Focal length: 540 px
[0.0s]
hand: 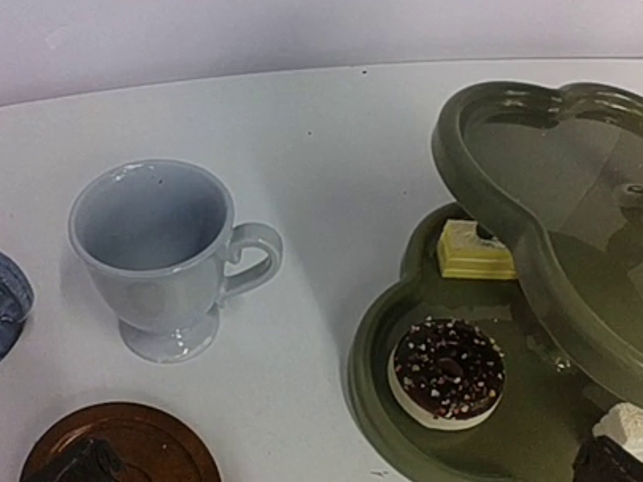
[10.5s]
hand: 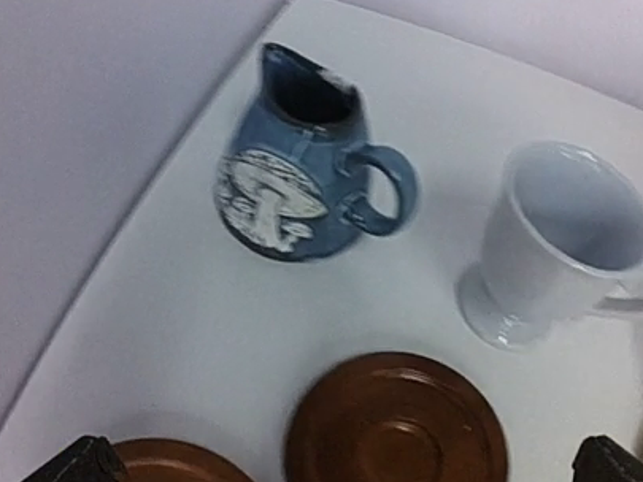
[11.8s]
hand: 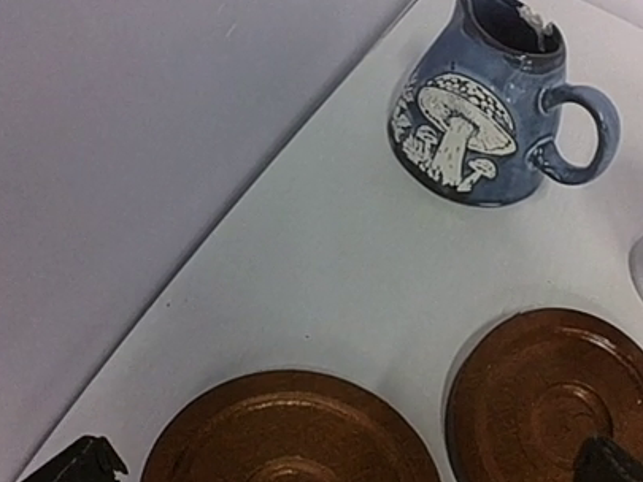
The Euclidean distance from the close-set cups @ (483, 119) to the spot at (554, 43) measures 5.4cm.
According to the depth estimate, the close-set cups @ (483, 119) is 24.1cm from the camera.
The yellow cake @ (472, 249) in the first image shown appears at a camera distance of 36.4cm.
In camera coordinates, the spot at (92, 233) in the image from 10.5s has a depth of 27.9cm.
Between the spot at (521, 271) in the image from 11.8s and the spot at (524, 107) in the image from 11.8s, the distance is 8.1cm.
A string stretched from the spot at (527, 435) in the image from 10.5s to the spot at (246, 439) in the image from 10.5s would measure 14.6cm.
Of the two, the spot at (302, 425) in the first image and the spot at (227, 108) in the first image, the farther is the spot at (227, 108) in the first image.
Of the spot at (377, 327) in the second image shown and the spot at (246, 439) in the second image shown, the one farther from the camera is the spot at (377, 327) in the second image shown.
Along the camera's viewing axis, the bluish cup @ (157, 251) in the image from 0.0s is 32.2cm out.
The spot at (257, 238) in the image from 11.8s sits 25.3cm from the camera.
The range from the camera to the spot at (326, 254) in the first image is 39.1cm.
